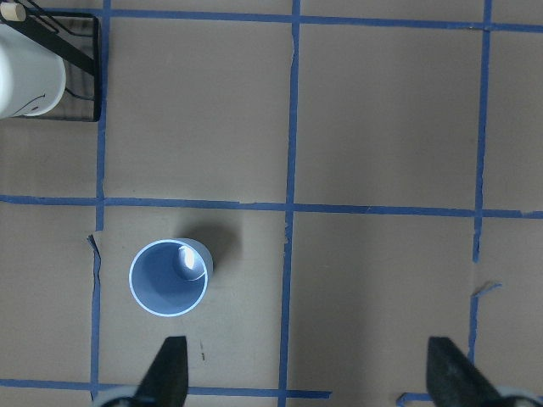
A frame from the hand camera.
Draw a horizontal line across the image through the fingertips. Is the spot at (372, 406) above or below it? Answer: Below
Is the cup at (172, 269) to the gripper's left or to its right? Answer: Left
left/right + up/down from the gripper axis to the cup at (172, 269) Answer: 0.143 meters to the left and 0.061 meters down
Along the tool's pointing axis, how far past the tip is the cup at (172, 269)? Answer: Approx. 0.330 meters
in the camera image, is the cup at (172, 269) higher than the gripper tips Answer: Yes
